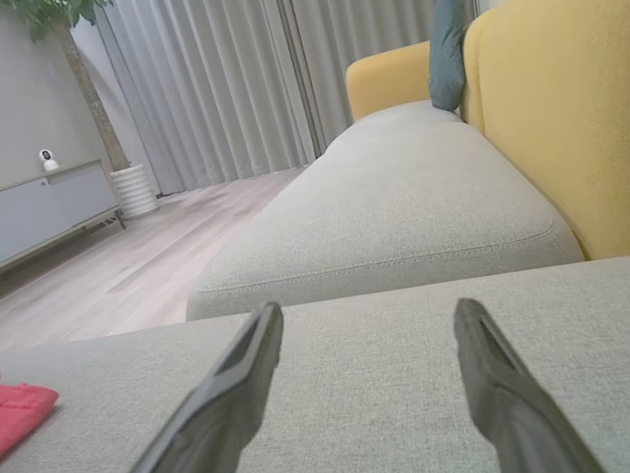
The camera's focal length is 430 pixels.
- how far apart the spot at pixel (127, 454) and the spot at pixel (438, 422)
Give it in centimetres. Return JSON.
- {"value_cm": 18}
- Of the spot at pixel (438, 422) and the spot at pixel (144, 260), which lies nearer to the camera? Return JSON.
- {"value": "spot at pixel (438, 422)"}
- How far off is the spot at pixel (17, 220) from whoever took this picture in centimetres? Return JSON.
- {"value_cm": 240}
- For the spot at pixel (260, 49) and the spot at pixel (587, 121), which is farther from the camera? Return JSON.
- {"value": "spot at pixel (260, 49)"}
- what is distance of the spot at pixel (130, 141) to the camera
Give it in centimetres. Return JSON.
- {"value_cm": 399}
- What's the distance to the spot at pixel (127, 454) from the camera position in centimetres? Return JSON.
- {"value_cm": 25}
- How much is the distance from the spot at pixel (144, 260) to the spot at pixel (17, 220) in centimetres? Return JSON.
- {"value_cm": 77}
